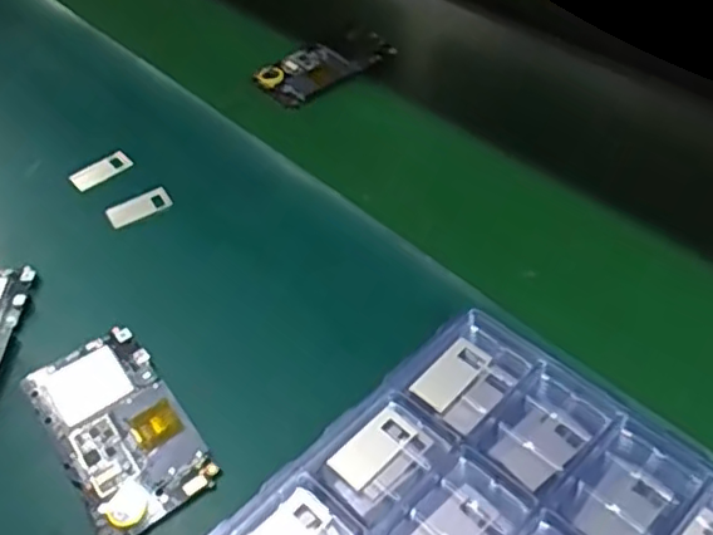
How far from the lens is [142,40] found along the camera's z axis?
1.139m

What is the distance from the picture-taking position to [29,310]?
476 mm

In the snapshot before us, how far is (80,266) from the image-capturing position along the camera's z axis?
19.93 inches

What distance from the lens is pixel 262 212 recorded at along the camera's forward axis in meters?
0.529

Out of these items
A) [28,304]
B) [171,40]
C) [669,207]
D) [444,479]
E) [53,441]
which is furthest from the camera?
[171,40]

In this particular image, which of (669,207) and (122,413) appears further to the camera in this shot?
(669,207)

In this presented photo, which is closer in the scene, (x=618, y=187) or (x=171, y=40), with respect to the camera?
(x=618, y=187)

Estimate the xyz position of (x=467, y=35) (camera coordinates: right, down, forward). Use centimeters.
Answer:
(11.1, -23.2, 74.8)

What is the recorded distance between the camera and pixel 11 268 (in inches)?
19.94

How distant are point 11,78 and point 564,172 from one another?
1.711ft

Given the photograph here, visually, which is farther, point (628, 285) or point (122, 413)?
point (628, 285)

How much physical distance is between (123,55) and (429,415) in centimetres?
45.2

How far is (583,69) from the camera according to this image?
0.718 meters

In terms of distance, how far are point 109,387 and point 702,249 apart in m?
0.529

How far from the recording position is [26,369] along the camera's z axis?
0.446 meters

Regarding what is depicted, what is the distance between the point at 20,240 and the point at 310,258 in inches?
8.16

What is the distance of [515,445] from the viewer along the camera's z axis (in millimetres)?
367

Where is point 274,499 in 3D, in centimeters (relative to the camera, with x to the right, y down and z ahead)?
(-3.9, 10.9, 35.3)

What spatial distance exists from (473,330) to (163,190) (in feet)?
0.859

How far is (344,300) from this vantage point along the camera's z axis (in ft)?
1.591

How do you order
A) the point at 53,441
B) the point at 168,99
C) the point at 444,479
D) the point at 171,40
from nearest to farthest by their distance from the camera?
the point at 444,479, the point at 53,441, the point at 168,99, the point at 171,40

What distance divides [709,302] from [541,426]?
383 millimetres

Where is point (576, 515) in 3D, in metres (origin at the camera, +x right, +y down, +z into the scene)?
(0.101, 0.114, 0.343)
